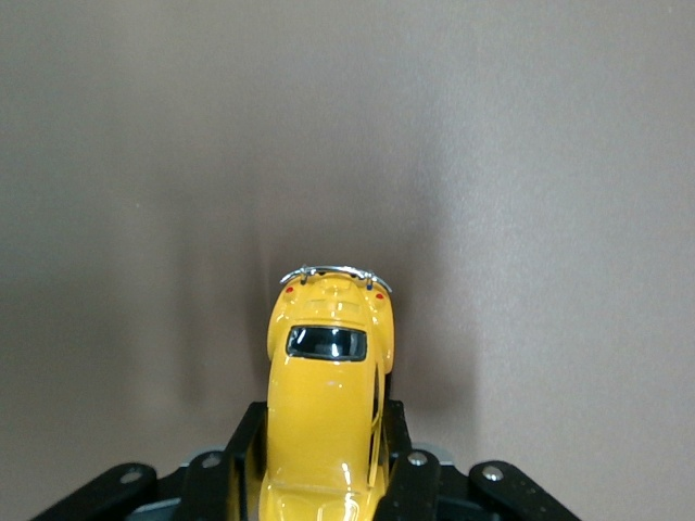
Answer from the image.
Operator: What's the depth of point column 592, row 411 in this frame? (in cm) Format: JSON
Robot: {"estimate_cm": 15.7}
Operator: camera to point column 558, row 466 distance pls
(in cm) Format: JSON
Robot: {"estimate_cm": 15.7}
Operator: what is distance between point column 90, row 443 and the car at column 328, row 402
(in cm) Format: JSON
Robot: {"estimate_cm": 11.8}
